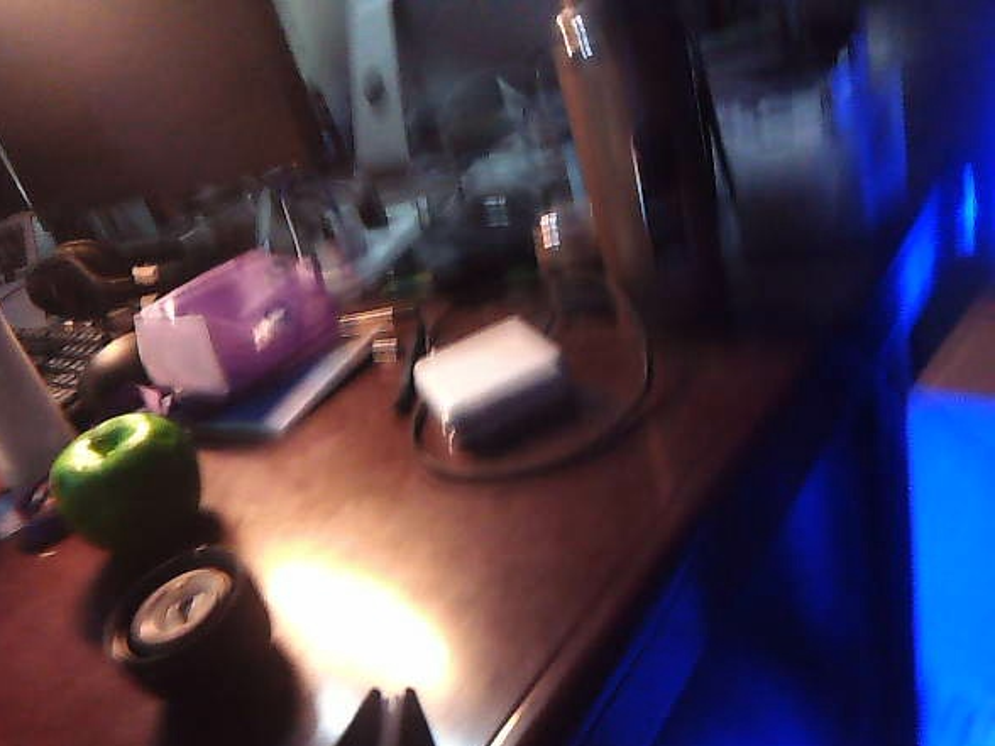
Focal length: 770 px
<question>From this vantage point, how far off is the green apple at 126,479? Report lengths in centimetres.</question>
<answer>42.5 centimeters.</answer>
<question>Advance the TCP 10 centimeters along its approach direction: would it remain short of the black thermos bottle cap at 185,621?</question>
<answer>Yes.</answer>
<question>The green apple at 126,479 is to the right of the end effector, true?</question>
<answer>No.</answer>
